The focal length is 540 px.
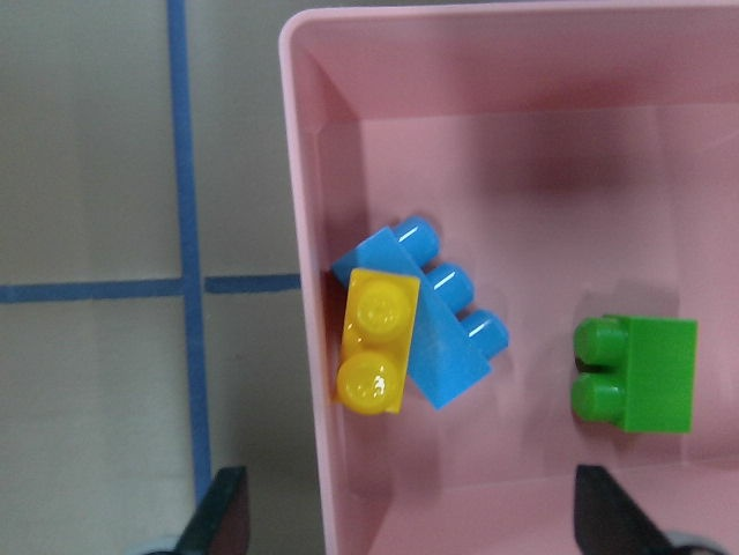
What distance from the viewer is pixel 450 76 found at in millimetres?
268

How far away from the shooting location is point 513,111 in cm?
31.9

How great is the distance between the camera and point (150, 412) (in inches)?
11.86

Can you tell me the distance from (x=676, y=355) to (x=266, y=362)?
22.5 centimetres

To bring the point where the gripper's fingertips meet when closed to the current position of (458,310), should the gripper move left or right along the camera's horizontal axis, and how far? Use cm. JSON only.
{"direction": "right", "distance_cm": 3.5}

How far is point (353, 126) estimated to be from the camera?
31.3cm

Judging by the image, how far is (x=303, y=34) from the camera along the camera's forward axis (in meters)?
0.215

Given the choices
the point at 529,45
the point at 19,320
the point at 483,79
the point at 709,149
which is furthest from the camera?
the point at 709,149

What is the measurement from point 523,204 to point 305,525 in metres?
0.226

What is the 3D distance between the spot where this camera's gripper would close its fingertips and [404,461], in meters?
0.157

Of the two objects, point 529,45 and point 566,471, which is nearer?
point 529,45

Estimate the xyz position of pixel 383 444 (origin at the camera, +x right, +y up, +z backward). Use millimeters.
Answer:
(7, -95, -309)

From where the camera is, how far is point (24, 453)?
295mm

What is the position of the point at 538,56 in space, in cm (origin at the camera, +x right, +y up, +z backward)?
(8.0, 10.7, -25.7)

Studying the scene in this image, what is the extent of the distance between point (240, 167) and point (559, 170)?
0.189 metres

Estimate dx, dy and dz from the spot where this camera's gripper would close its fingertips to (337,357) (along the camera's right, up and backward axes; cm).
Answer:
(-2.9, 2.1, -9.2)

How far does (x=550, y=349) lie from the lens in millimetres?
318

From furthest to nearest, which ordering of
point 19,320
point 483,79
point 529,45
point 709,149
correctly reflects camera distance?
point 709,149 > point 19,320 > point 483,79 > point 529,45

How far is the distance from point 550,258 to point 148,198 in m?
0.236

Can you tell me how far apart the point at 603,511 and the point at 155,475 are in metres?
0.254

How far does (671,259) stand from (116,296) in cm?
32.8

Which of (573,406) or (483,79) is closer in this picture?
(483,79)

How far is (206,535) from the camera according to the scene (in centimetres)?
11.2

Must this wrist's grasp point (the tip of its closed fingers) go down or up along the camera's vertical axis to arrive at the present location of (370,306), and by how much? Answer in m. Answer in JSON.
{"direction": "up", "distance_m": 0.045}

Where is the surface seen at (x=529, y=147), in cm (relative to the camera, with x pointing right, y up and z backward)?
(9.4, 7.9, -32.1)

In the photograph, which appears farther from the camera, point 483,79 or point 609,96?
point 609,96

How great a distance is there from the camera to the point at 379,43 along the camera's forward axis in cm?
23.0
